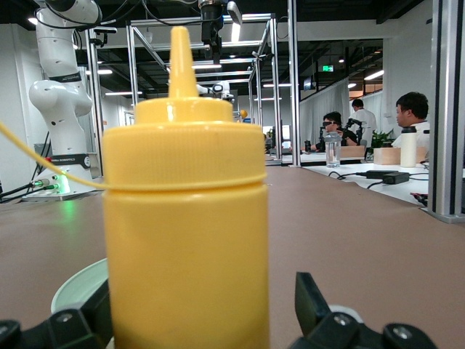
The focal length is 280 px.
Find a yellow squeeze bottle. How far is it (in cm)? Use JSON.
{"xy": [186, 217], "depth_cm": 8.7}
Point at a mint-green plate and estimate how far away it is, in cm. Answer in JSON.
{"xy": [76, 287], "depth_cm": 28.3}
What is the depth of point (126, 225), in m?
0.09
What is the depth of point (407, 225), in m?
0.49
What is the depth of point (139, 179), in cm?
8.9
